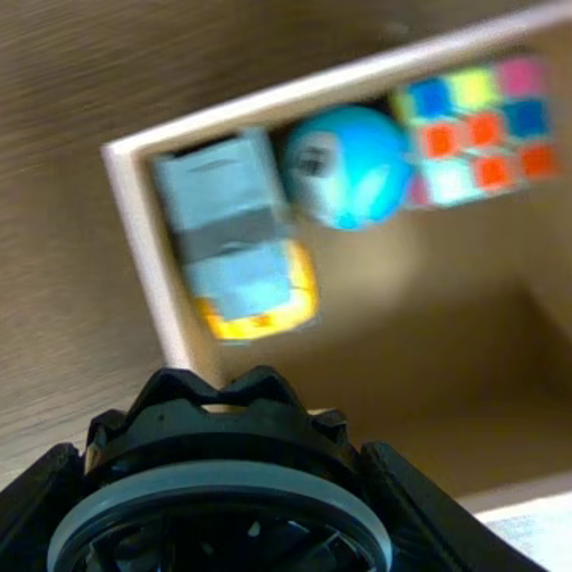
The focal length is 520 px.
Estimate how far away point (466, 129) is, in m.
0.23
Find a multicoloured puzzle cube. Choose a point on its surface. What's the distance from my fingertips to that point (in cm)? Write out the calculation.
Where the fingertips would meet: pixel (222, 469), depth ~ 9.5 cm
Multicoloured puzzle cube: pixel (472, 110), depth ~ 23.0 cm
Ahead = object depth - fingertip depth = 23.0 - 9.5 = 13.5 cm
Right of the fingertips ~ 11.1 cm
Down from the fingertips ~ -11.3 cm
Total distance = sqrt(ahead**2 + right**2 + down**2) = sqrt(13.5**2 + 11.1**2 + (-11.3)**2) = 20.8 cm
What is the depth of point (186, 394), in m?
0.09
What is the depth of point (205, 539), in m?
0.07
